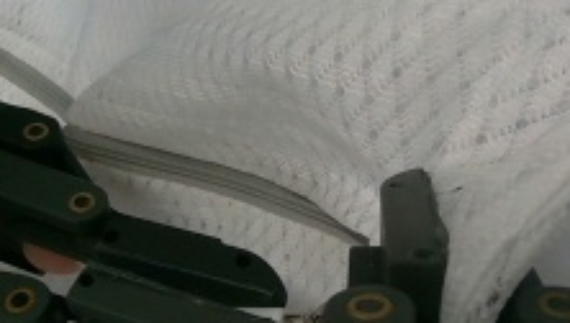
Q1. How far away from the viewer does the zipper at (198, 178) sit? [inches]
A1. 7.2 in, roughly.

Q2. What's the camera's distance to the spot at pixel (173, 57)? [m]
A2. About 0.196 m.

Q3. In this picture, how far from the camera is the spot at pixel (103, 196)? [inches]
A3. 5.0 in, roughly.

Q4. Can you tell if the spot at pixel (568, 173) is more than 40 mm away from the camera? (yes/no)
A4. yes

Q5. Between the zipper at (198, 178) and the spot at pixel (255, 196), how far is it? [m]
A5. Approximately 0.024 m.

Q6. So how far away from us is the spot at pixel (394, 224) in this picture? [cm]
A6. 8.3 cm or so.

